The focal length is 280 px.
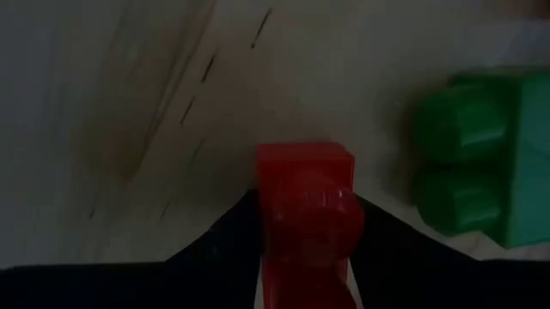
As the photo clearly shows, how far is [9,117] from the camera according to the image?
0.08 m

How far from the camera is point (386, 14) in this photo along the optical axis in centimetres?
9.4

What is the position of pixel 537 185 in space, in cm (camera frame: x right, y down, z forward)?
(8.7, 1.0, 9.2)

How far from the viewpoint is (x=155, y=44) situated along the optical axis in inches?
3.26

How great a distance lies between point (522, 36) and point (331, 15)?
7.9cm

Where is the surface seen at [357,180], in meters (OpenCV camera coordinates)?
(0.033, 0.010, 0.113)

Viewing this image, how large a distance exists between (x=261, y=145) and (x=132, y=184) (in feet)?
0.15

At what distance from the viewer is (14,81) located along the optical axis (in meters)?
0.08

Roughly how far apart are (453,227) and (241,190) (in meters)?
0.08

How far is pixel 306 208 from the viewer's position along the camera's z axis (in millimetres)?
79

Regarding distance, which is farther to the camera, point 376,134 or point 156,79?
point 376,134

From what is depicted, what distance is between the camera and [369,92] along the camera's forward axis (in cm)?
10.1

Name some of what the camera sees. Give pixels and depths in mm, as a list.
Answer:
- small red brick (306, 210): 79 mm
- green brick (481, 154): 94 mm

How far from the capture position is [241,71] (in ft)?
0.30

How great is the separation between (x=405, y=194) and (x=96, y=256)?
12.4 cm

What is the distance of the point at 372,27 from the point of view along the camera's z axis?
94 millimetres
